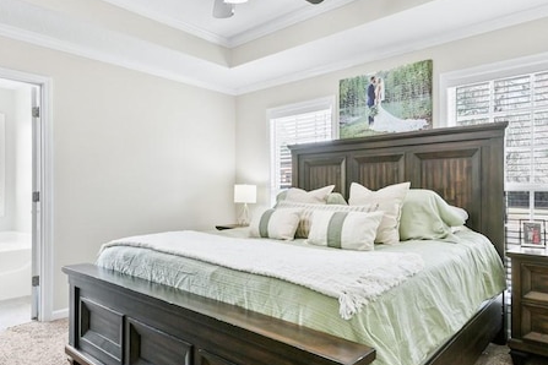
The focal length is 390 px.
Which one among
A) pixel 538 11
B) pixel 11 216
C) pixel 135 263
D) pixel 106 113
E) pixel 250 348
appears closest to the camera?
pixel 250 348

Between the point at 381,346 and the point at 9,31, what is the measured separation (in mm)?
3694

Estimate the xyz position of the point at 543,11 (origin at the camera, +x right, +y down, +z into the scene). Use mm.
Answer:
(2010, -1275, 2808)

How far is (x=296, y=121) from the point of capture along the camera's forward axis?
455 cm

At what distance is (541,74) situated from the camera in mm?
2860

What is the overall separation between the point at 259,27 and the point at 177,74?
3.86 ft

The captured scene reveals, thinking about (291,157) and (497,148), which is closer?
(497,148)

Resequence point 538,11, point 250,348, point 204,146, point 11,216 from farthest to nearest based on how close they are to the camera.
1. point 11,216
2. point 204,146
3. point 538,11
4. point 250,348

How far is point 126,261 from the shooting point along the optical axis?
2323mm

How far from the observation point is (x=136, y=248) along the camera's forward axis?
2.36 meters

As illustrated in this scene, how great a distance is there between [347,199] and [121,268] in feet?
7.06

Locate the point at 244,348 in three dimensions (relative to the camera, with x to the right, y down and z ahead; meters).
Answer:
(-0.11, 0.61, 1.45)

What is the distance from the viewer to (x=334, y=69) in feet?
13.5

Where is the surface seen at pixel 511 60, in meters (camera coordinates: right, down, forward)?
(1.87, -0.96, 2.97)

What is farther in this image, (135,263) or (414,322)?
(135,263)

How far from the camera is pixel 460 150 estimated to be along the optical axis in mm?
3075

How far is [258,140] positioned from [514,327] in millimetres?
3344

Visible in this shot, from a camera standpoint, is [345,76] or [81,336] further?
[345,76]

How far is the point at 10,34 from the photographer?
10.8 ft

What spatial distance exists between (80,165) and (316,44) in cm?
249

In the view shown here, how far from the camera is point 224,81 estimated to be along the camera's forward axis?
4745 millimetres

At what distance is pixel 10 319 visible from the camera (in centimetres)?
366

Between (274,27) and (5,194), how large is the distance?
4.72m
